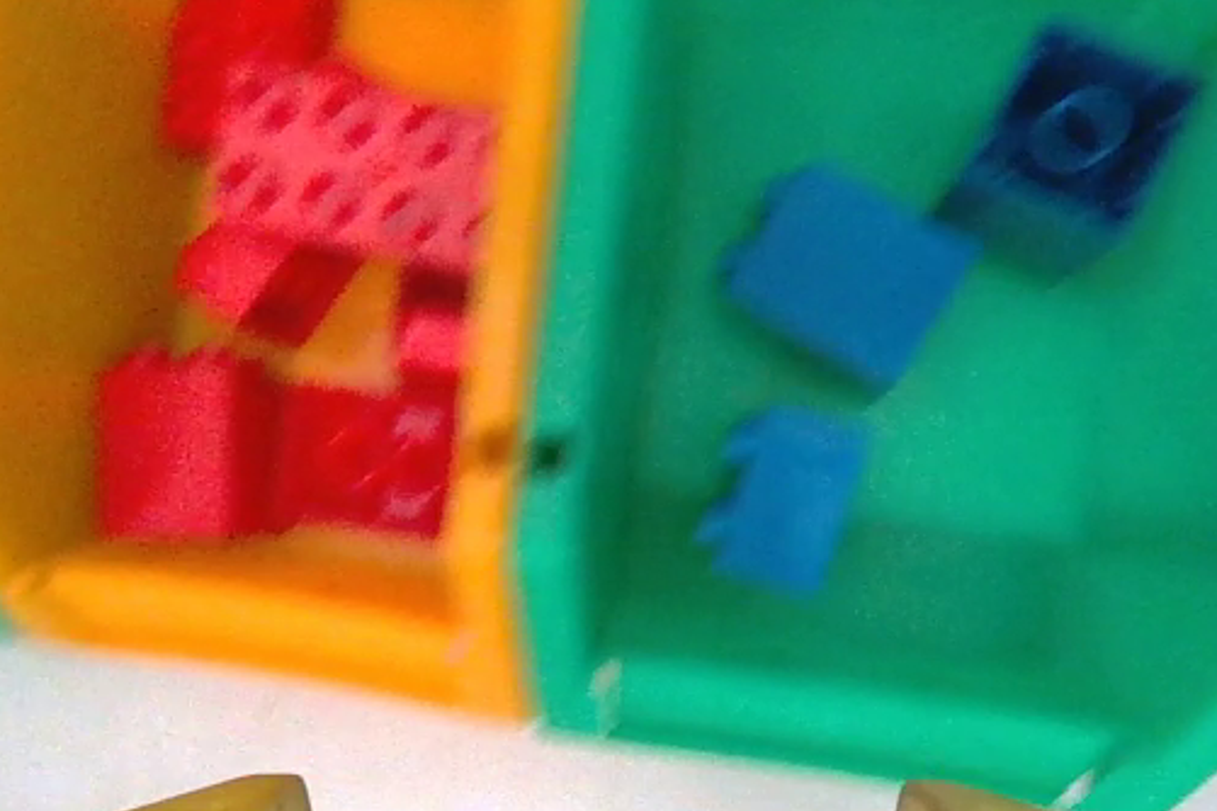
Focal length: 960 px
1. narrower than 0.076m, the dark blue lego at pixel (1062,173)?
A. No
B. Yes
B. Yes
